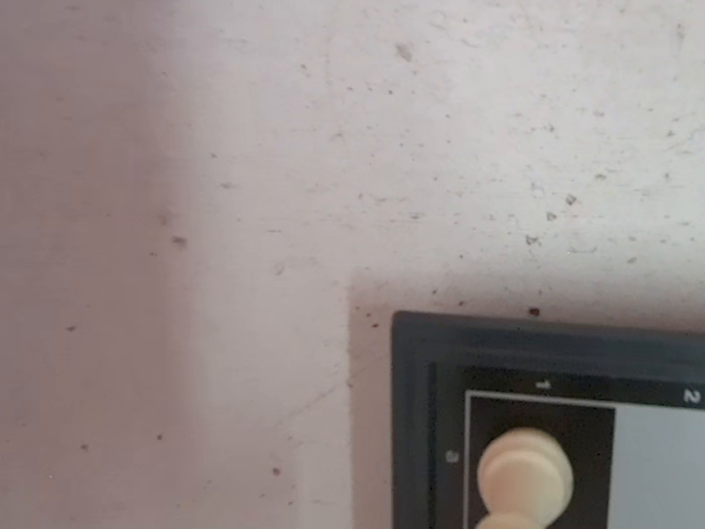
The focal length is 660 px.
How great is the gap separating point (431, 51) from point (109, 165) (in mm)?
74

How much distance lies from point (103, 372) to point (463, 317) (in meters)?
0.093

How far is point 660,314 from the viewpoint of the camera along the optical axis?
125mm

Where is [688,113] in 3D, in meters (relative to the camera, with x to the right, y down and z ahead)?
(0.064, -0.027, 0.113)

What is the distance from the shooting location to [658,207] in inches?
4.70

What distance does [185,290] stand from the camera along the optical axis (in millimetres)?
161

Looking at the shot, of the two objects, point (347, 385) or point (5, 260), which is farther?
point (5, 260)

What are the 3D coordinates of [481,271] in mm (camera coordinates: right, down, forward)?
(27, 1, 136)

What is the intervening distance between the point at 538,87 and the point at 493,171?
18 mm

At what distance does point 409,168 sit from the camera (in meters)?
0.136

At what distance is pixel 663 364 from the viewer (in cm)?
10.7

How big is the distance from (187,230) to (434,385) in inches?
2.57

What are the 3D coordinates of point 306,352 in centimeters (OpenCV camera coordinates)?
(-0.8, 1.8, 15.5)

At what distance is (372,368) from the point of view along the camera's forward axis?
0.150 metres

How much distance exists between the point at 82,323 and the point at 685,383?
133mm

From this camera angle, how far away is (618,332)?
109 mm

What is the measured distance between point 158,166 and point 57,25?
0.106 ft

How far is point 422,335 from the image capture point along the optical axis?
4.73 inches

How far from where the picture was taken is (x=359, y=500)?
0.160 metres

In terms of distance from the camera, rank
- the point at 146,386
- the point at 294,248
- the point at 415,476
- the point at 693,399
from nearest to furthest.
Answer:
1. the point at 693,399
2. the point at 415,476
3. the point at 294,248
4. the point at 146,386

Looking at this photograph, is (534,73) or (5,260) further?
(5,260)

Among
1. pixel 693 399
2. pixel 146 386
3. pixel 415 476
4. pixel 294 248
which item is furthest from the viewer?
pixel 146 386
